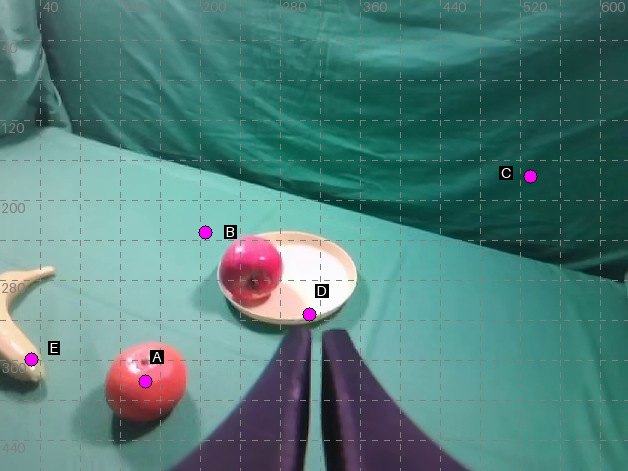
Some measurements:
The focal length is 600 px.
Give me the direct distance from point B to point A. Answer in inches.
About 11.0 in apart.
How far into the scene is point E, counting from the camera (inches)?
19.2 in or so.
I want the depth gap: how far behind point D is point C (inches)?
4.4 in farther.
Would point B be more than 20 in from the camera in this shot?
yep
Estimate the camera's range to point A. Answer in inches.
Maybe 17.5 in.
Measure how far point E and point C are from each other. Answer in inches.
It comes to 22.0 in.
